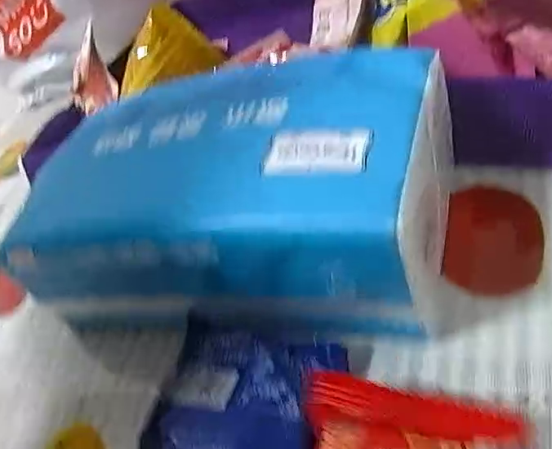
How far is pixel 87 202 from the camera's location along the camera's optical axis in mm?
158

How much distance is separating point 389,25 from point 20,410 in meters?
0.230

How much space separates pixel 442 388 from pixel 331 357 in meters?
0.033

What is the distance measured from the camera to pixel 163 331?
184 millimetres

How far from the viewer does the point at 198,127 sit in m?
0.156

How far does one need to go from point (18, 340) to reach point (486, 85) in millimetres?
235

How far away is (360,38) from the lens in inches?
9.01

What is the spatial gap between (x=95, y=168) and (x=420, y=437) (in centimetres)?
13.6

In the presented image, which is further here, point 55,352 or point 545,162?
point 55,352

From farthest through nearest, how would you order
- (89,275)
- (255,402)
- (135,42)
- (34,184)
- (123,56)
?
1. (123,56)
2. (135,42)
3. (34,184)
4. (89,275)
5. (255,402)

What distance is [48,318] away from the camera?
0.739 feet

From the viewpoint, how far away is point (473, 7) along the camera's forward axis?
0.196m

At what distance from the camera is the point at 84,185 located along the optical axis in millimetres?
166

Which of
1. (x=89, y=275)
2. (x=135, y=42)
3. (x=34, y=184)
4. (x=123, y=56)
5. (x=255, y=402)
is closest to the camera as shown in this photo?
(x=255, y=402)

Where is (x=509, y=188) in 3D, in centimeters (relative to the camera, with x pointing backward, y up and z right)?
(-17.4, 1.6, 8.5)

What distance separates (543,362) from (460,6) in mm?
154

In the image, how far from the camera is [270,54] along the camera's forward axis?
26.3 cm

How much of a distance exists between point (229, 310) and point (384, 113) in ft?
0.242

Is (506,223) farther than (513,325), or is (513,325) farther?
(506,223)

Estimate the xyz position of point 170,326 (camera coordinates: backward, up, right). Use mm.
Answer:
(-179, -35, -39)

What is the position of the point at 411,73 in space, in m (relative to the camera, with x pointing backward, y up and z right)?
(-0.144, 0.047, 0.037)

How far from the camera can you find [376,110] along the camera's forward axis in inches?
5.23

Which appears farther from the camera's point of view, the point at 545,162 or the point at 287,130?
the point at 545,162
